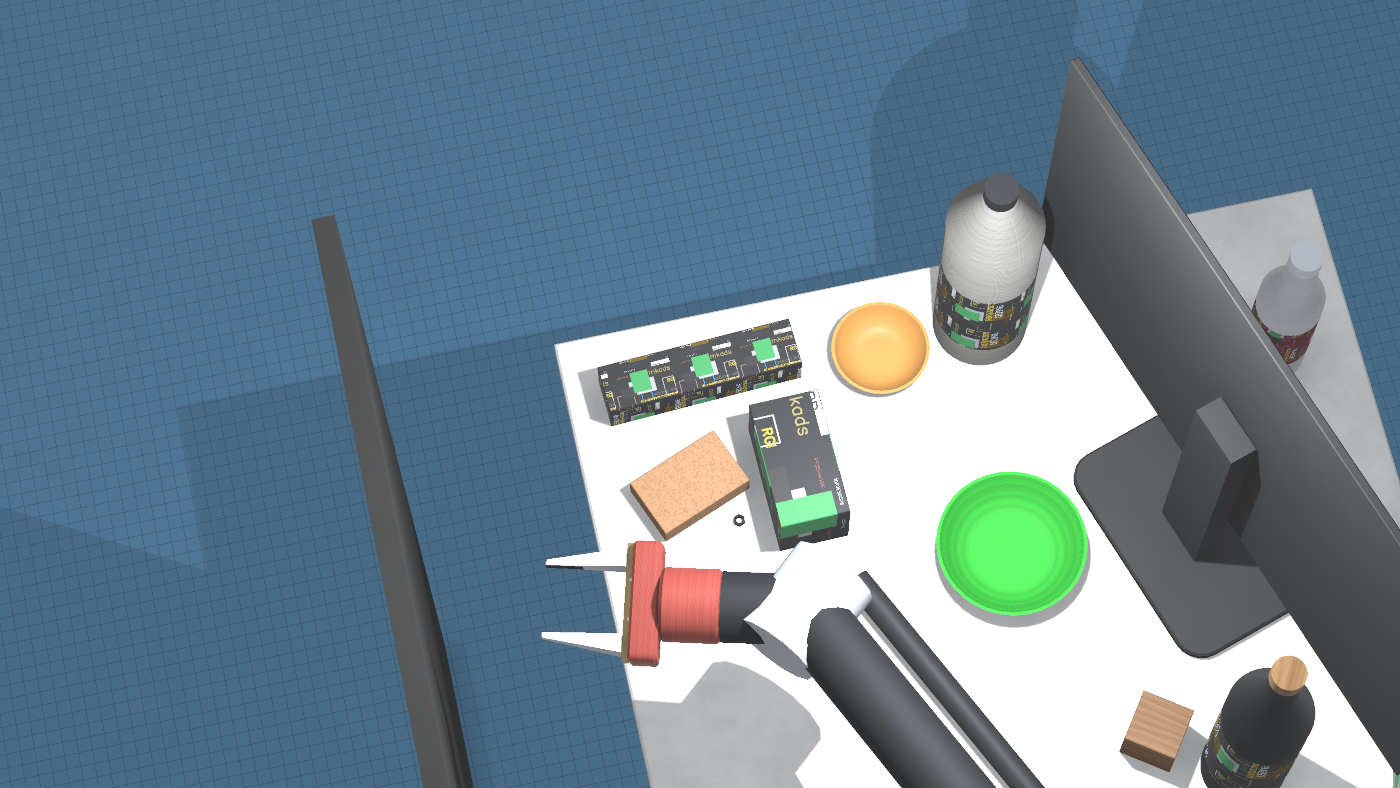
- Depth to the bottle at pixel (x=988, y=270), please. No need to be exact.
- About 11ft from the camera.
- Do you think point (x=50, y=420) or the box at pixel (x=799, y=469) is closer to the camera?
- The box at pixel (x=799, y=469) is nearer the lens.
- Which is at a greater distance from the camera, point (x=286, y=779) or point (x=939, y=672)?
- Probably point (x=286, y=779).
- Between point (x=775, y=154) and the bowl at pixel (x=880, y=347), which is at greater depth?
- The more distant is point (x=775, y=154).
